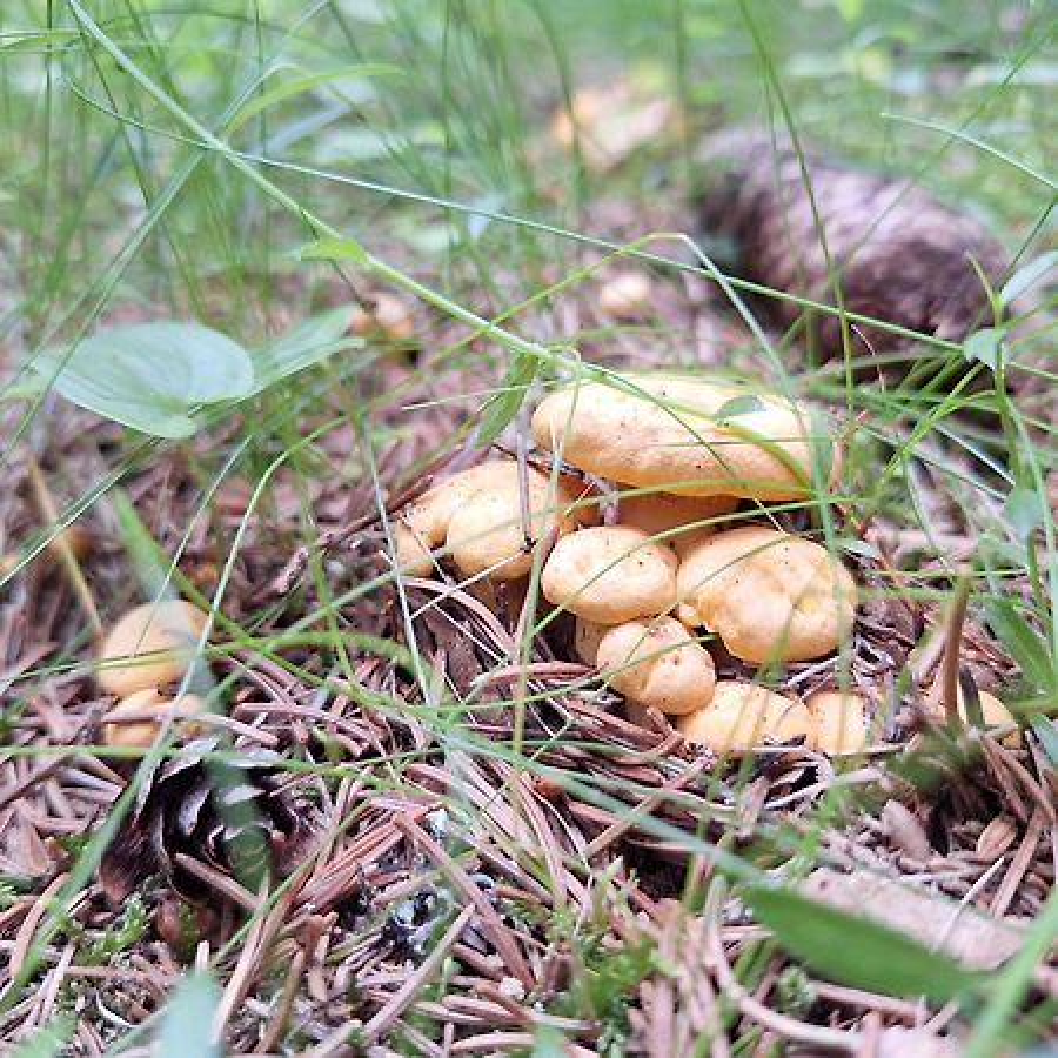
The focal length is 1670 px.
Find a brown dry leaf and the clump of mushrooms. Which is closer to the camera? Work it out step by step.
Brown dry leaf: pixel (920, 915), depth ≈ 21.8 cm
Clump of mushrooms: pixel (673, 553), depth ≈ 26.4 cm
Compare the depths: 21.8 < 26.4
Answer: brown dry leaf
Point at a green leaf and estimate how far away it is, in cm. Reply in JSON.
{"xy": [856, 948], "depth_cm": 18.8}
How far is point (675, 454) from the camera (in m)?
0.255
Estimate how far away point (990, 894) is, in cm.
23.0
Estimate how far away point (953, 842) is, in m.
0.239
